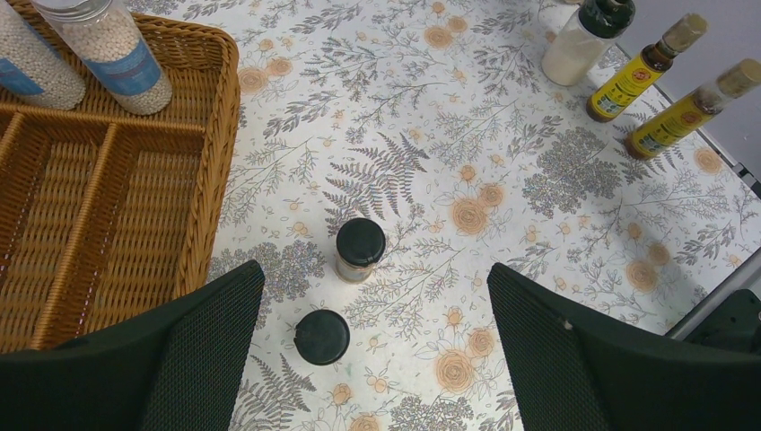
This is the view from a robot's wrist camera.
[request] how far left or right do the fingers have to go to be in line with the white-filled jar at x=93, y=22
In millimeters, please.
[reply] Left 236 millimetres.
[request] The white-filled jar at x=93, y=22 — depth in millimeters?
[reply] 314 millimetres.
